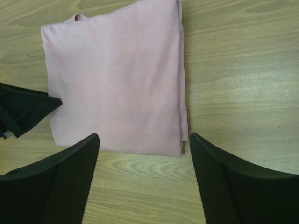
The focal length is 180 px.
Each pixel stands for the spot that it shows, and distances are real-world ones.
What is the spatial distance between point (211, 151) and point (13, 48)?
46.8 centimetres

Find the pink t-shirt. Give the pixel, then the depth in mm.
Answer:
(117, 79), 272 mm

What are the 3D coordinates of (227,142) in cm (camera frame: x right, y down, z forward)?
(10.2, 3.9, 24.2)

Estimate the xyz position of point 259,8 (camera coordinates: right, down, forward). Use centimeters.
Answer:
(13.2, -12.7, 22.1)

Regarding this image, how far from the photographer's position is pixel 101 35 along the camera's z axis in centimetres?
27.4

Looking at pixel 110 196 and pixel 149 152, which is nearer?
pixel 149 152

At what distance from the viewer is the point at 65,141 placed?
1.087 ft

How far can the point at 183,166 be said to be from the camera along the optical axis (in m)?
0.27

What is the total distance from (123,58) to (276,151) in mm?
234

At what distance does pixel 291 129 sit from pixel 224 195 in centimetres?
19.0

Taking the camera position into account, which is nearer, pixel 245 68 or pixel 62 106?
pixel 245 68

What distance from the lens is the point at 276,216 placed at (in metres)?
0.05

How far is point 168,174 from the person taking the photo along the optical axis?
27.4 centimetres

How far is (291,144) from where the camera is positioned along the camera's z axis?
215 mm

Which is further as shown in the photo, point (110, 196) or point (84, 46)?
point (110, 196)

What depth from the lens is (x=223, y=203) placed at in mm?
82

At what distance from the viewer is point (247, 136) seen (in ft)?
0.76

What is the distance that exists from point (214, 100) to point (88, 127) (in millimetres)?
204
